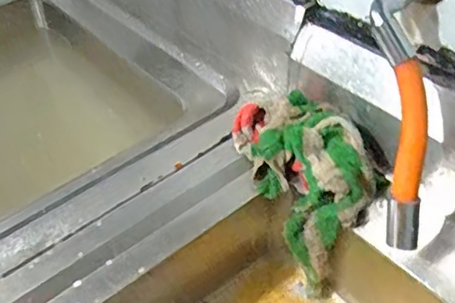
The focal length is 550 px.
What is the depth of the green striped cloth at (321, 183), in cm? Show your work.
Edge pixels: (238, 109), (326, 288)
Physical span ≈ 21.7 cm
Span in the image = √((326 - 238)² + (288 - 109)²) = 199 px
Depth = focal length × physical span / span in the image = 550 × 21.7 / 199 = 60.0 cm
